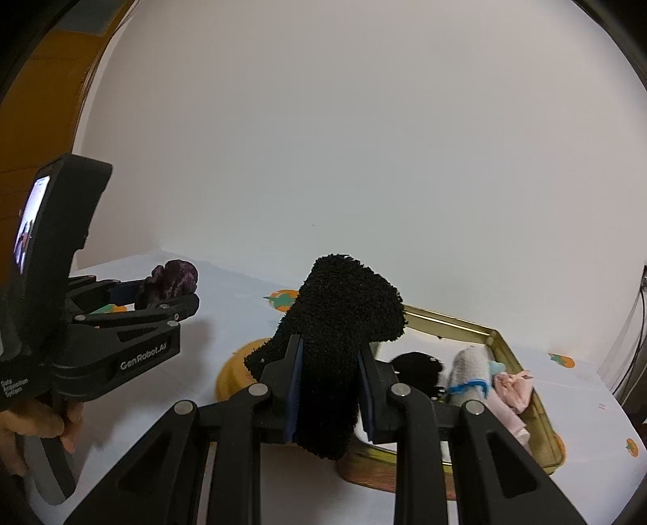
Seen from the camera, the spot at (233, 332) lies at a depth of 302mm.
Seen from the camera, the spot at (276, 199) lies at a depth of 423mm.
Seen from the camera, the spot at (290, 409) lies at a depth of 71mm.
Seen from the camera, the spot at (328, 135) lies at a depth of 367mm.
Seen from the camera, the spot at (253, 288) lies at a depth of 439mm.
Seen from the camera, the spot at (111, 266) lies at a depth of 393mm.
